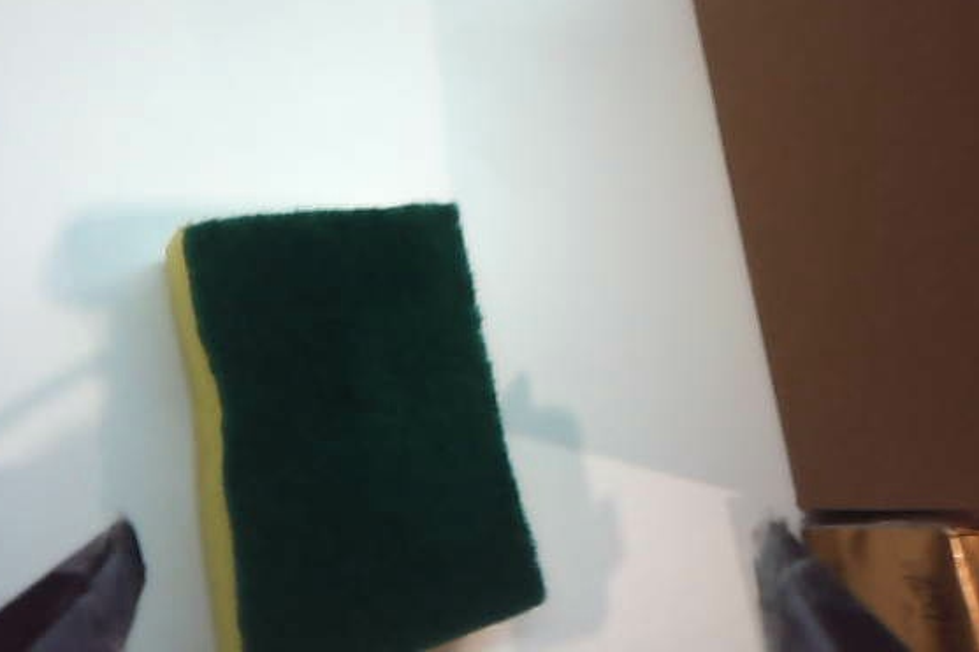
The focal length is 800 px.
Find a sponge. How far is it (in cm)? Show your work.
Pixel: (366, 529)
Endpoints: (200, 450), (496, 411)
Size in pixels = √((496 - 200)² + (450 - 411)²) = 299 px
Real size ≈ 6.8 cm
Distance from the camera = focal length · real size / size in pixels = 800 · 6.8 / 299 = 18.2 cm
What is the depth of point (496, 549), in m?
0.188
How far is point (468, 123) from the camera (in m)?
0.255
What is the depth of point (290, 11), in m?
0.234
